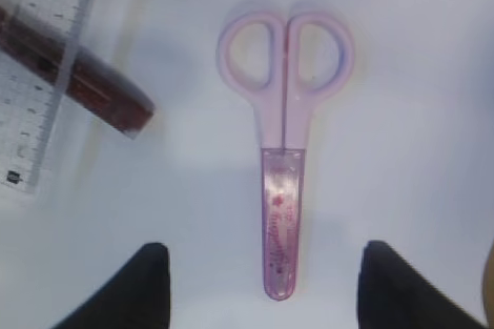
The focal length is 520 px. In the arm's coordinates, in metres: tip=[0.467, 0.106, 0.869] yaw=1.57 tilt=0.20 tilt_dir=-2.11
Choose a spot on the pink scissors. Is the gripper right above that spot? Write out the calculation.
Pink scissors: at (283, 153)
Spot straight below the gripper: (299, 159)
Offset right in the picture ≈ -0.007 m
Offset up in the picture ≈ 0.002 m
Picture right, in the arm's axes = (cos(yaw), sin(yaw)) = (cos(1.57), sin(1.57)) = (0.001, 1.000)
Picture up, in the arm's axes = (-sin(yaw), cos(yaw)) = (-1.000, 0.001)
Move = offset right × picture right + offset up × picture up = -0.007 × (0.001, 1.000) + 0.002 × (-1.000, 0.001) = (-0.002, -0.007) m
New position = tip + move = (0.467, 0.106) + (-0.002, -0.007) = (0.465, 0.099) m
Length of the move = √((-0.002)² + (-0.007)²) = 0.007 m
Lined up (within 0.02 m)? 0.007 < 0.02, so yes
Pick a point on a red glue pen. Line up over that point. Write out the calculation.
Red glue pen: at (32, 48)
Spot straight below the gripper: (299, 159)
Offset right in the picture ≈ -0.109 m
Offset up in the picture ≈ 0.043 m
Picture right, in the arm's axes = (cos(yaw), sin(yaw)) = (cos(1.57), sin(1.57)) = (0.001, 1.000)
Picture up, in the arm's axes = (-sin(yaw), cos(yaw)) = (-1.000, 0.001)
Move = offset right × picture right + offset up × picture up = -0.109 × (0.001, 1.000) + 0.043 × (-1.000, 0.001) = (-0.043, -0.109) m
New position = tip + move = (0.467, 0.106) + (-0.043, -0.109) = (0.424, -0.003) m
Length of the move = √((-0.043)² + (-0.109)²) = 0.117 m
Lined up before the move (within 0.02 m)? 0.117 ≥ 0.02, so no
